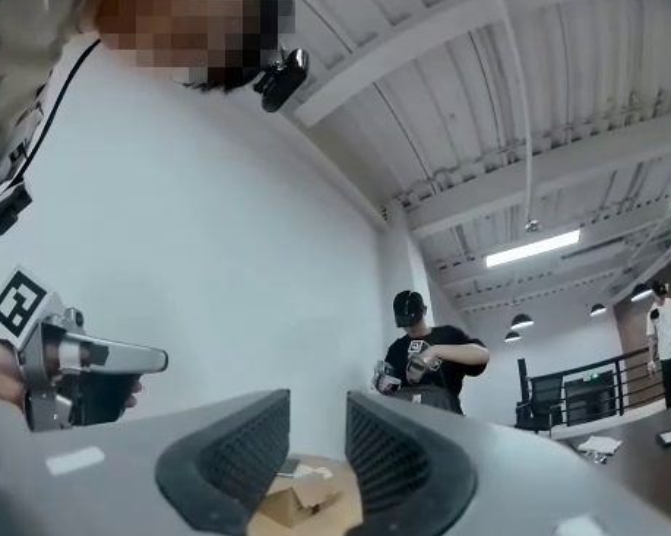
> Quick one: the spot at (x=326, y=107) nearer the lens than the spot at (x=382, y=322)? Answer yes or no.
yes
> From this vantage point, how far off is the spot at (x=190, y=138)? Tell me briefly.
It's about 0.79 m away.
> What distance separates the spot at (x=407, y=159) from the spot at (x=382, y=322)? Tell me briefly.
1.52 m or so.
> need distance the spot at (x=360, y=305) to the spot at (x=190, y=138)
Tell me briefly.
That's roughly 1.38 m.
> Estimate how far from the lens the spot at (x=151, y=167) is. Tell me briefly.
It's roughly 0.62 m from the lens.
